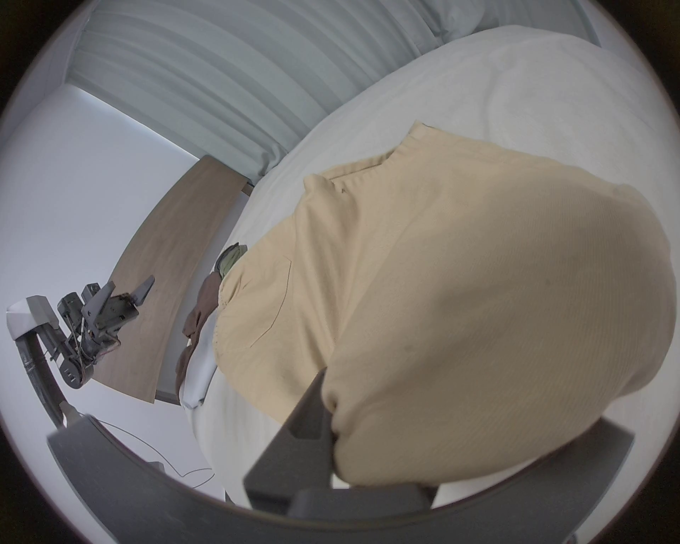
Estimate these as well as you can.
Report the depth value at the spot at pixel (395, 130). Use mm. 248mm
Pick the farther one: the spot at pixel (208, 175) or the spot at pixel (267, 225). The spot at pixel (208, 175)
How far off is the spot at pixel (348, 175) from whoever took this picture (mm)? 198mm
